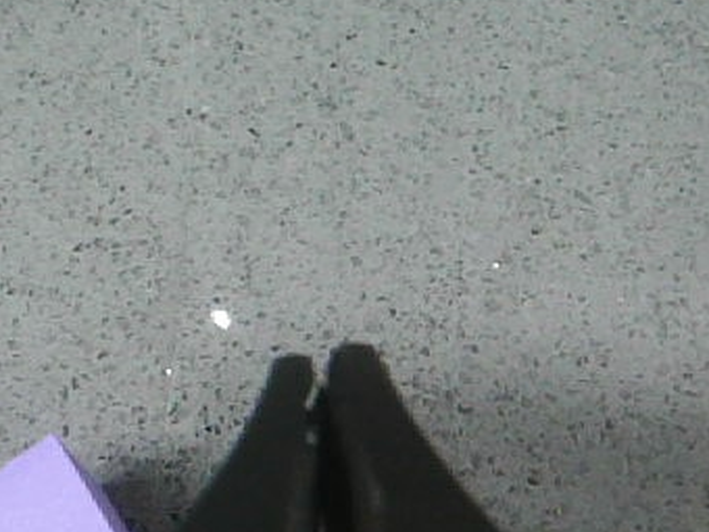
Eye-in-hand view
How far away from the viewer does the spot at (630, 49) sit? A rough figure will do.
Its depth is about 34cm.

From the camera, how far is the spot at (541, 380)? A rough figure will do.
Around 30cm.

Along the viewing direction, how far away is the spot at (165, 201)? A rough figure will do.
About 32cm.

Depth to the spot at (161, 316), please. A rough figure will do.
Its depth is about 30cm.

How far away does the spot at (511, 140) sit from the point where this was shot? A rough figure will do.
33cm from the camera.

